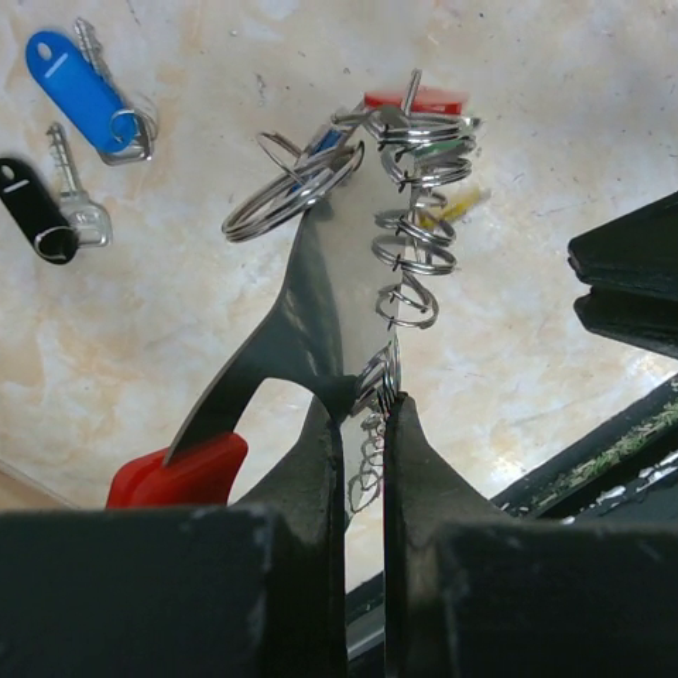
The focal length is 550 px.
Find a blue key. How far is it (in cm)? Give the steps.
Pixel: (60, 69)
Endpoints: (59, 108), (98, 75)
Apparent size = √((98 − 59)² + (108 − 75)²) = 51 px
Actual size ≈ 2.1 cm
Depth = focal length × actual size / apparent size = 550 × 2.1 / 51 = 22.6 cm
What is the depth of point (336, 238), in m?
0.109
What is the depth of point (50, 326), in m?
0.271
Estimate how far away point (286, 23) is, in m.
0.202
